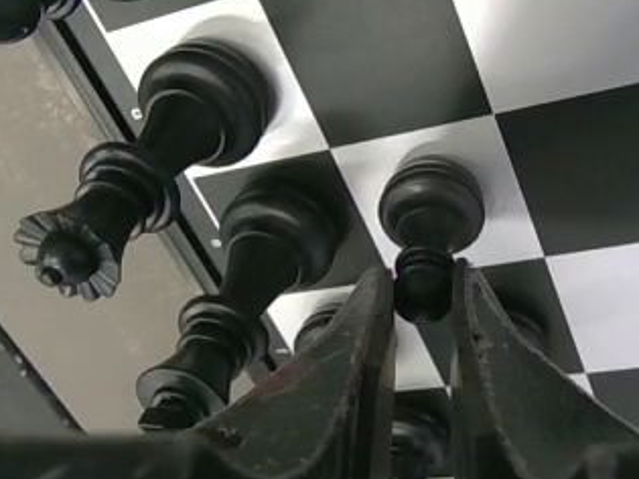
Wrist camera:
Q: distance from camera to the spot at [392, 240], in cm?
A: 16
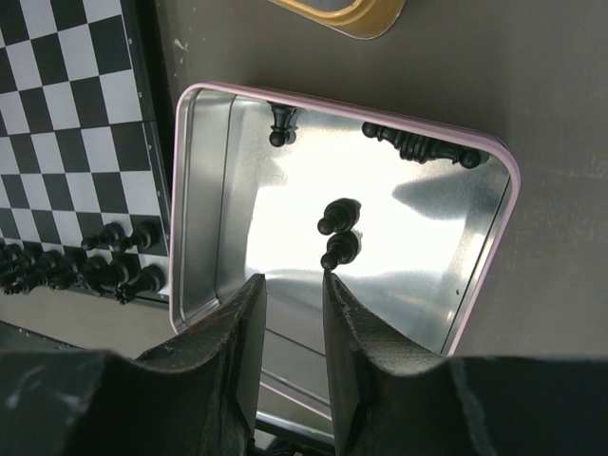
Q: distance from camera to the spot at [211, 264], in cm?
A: 30
